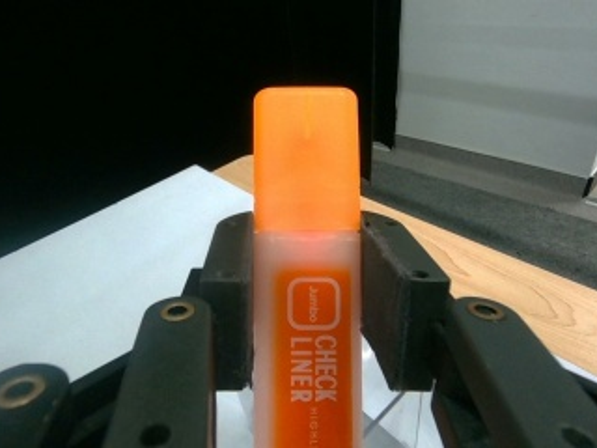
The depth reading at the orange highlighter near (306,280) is 3.2 inches.
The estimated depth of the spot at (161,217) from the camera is 18.4 inches.
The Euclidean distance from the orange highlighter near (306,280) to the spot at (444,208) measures 58.7 inches.
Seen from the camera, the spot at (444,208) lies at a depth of 58.3 inches.
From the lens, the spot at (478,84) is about 58.9 inches away.
